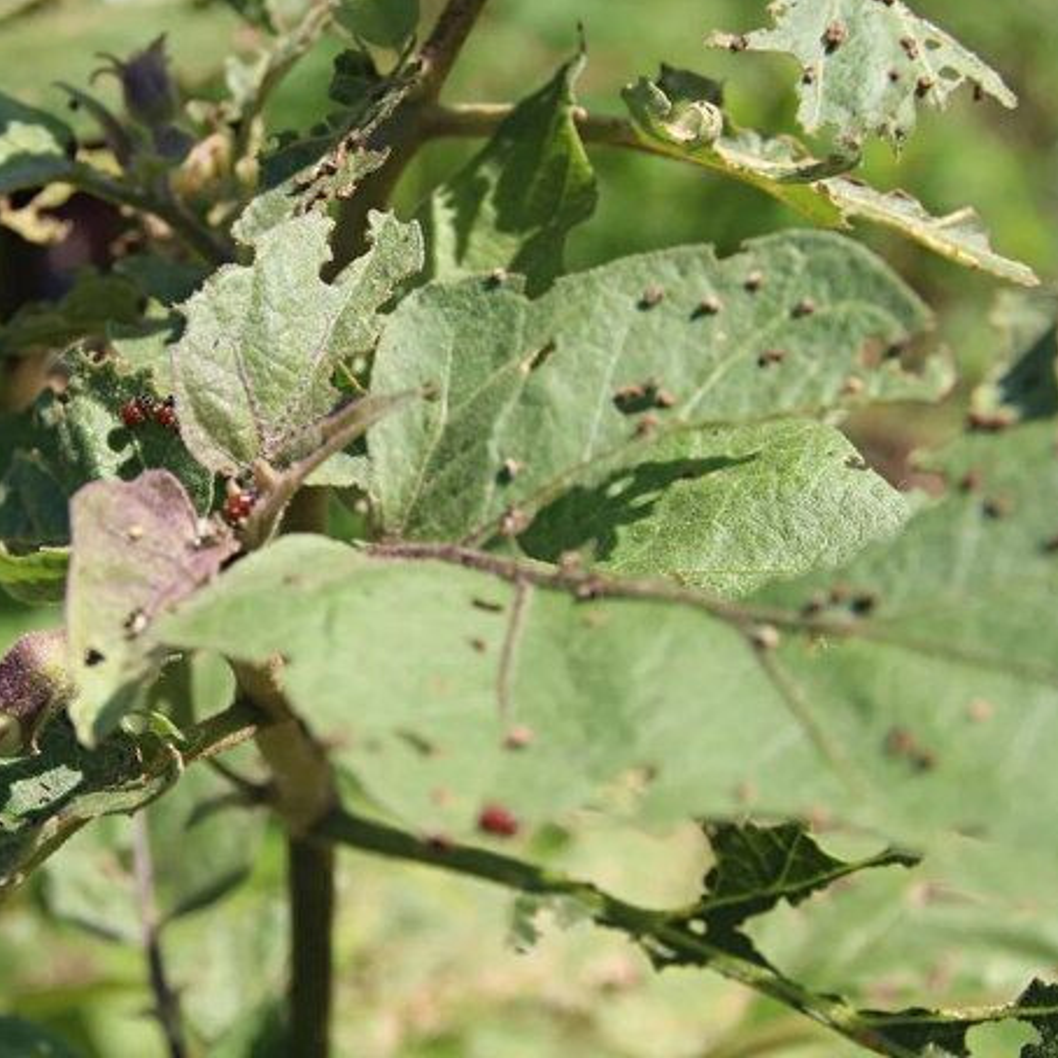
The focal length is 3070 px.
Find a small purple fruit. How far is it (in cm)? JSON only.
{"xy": [22, 695], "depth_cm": 60.4}
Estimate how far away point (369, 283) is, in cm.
62.9
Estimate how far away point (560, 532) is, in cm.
61.5
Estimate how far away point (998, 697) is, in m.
0.542
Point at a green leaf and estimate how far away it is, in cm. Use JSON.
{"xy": [625, 369], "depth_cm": 61.5}
